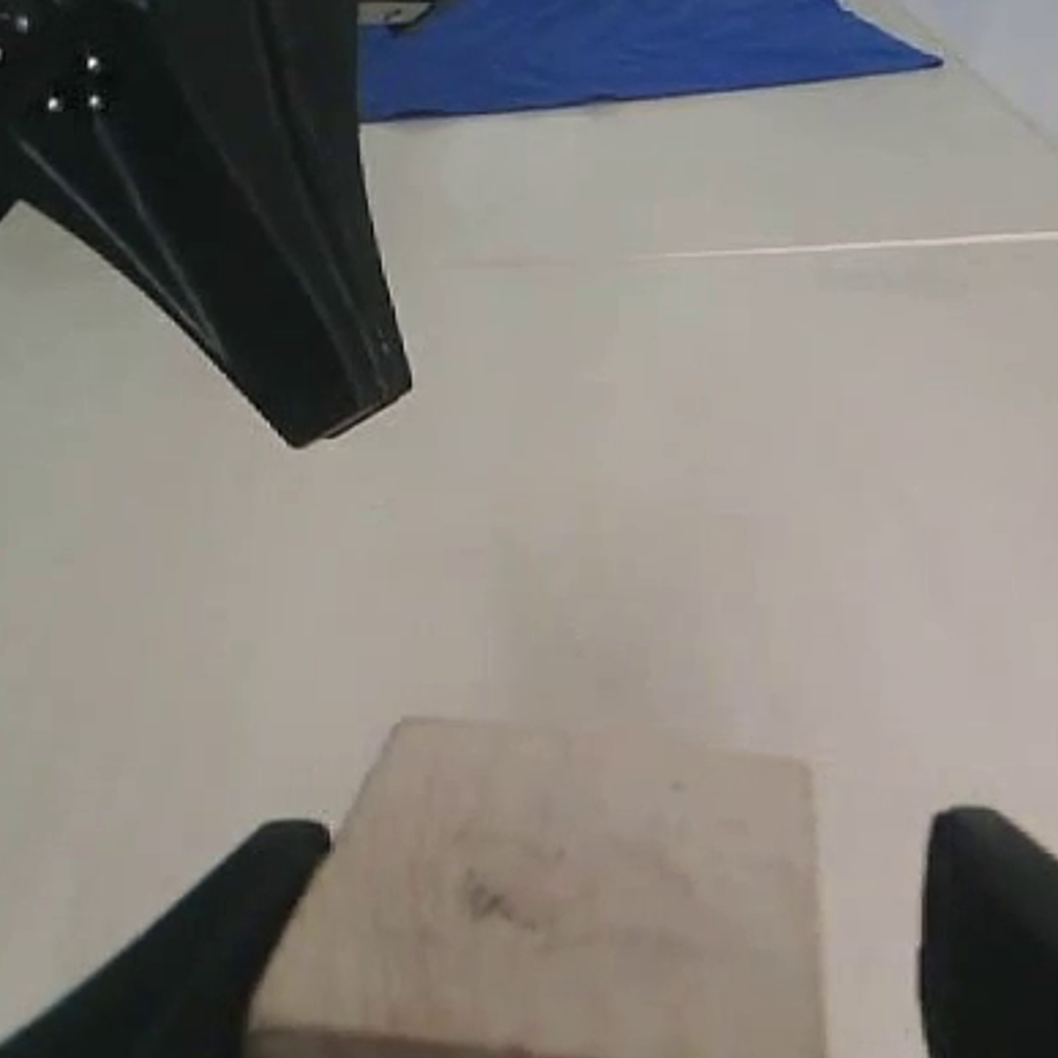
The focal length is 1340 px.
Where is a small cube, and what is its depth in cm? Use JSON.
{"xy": [568, 923], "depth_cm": 9.8}
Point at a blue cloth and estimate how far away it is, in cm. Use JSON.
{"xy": [620, 20], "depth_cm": 113.7}
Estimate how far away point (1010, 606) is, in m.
0.50
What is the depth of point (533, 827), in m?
0.10
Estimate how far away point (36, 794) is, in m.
0.43
